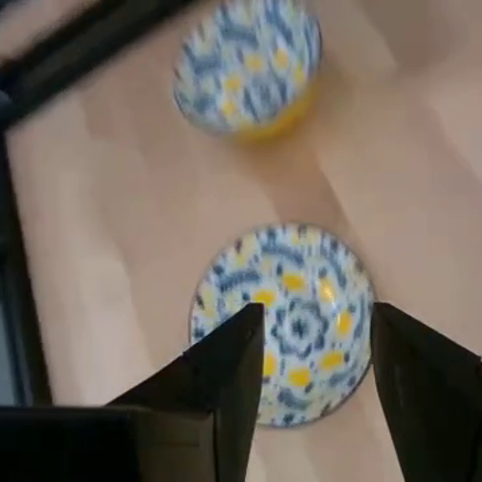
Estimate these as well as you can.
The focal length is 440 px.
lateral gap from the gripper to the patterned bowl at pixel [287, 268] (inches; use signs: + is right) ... -0.3
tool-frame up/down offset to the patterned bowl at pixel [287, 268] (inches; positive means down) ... 2.5
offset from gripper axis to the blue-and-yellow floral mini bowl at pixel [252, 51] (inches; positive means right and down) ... -1.4, -3.4
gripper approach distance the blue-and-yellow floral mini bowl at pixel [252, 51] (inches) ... 12.1
